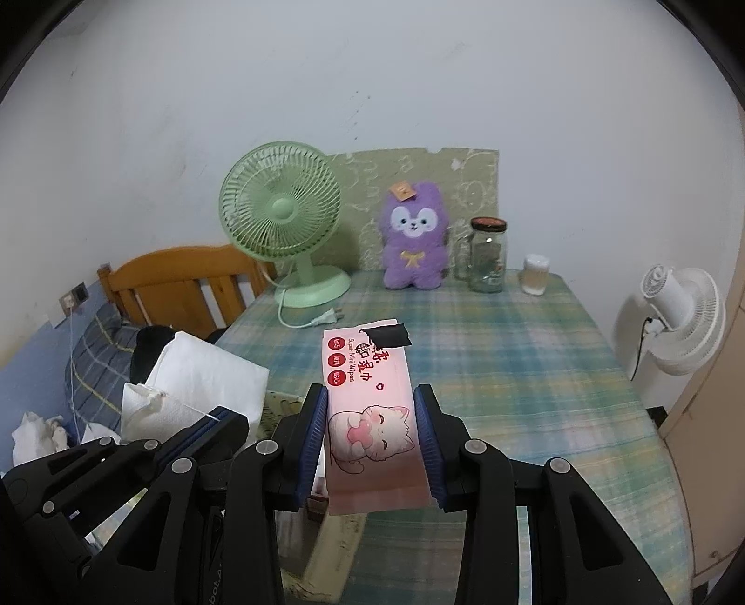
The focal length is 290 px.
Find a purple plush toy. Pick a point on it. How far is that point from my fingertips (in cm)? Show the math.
Where the fingertips would meet: pixel (372, 399), depth ≈ 12.9 cm
Purple plush toy: pixel (412, 225), depth ≈ 53.0 cm
Forward = object depth − fingertip depth = 53.0 − 12.9 = 40.1 cm
Right of the fingertips ≈ 8.1 cm
Down from the fingertips ≈ -21.8 cm
Distance = √(forward² + right² + down²) = √(40.1² + 8.1² + (-21.8)²) = 46.4 cm
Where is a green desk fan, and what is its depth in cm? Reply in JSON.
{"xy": [280, 198], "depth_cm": 41.1}
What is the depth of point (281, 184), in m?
0.411
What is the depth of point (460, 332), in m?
0.443
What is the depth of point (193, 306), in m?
0.833
